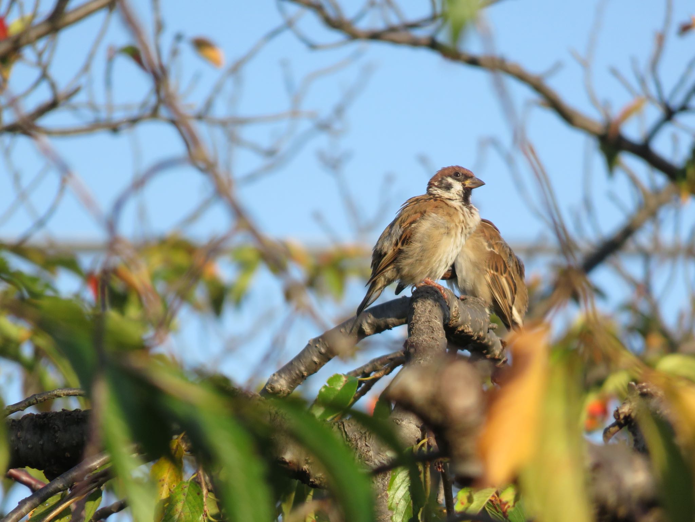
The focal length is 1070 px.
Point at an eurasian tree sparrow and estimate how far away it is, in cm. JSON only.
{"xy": [425, 235], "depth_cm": 71.3}
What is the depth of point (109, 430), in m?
0.319
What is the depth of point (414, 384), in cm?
32.3
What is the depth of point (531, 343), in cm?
32.4
